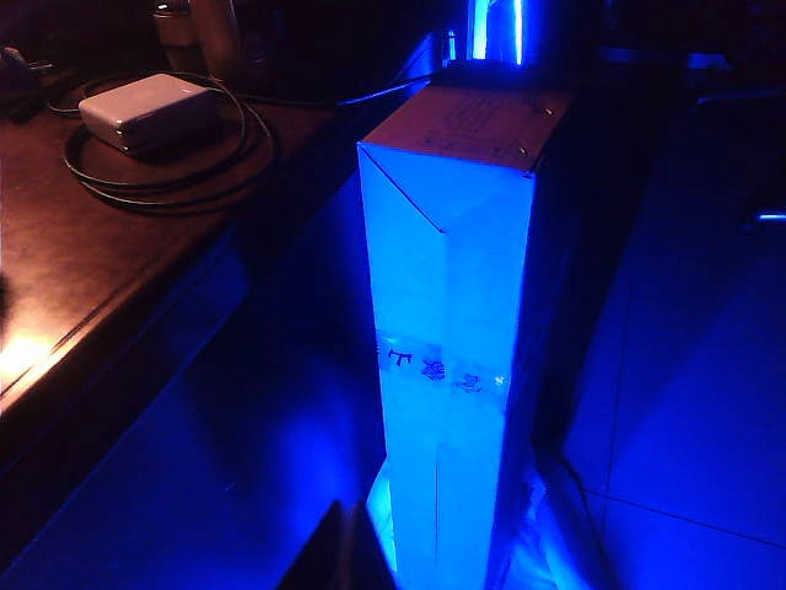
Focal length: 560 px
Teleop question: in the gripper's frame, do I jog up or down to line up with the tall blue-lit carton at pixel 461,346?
down
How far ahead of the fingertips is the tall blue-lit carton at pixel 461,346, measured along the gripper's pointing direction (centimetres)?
27.1 centimetres
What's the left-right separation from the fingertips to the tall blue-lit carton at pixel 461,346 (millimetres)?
right 49 millimetres
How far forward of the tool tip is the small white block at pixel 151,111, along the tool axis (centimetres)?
35.8 centimetres
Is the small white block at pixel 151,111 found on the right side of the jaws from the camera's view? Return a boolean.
false
